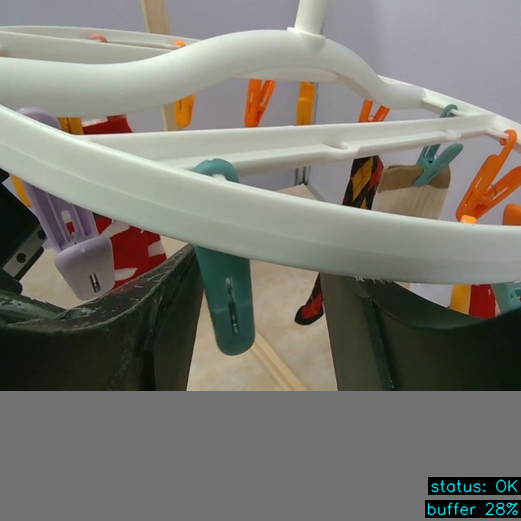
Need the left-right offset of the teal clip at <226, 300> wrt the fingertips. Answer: In the left-right direction, the teal clip at <226, 300> is displaced from the claw by 0.4 inches to the left.
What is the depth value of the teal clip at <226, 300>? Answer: The camera is separated from the teal clip at <226, 300> by 4.2 inches.
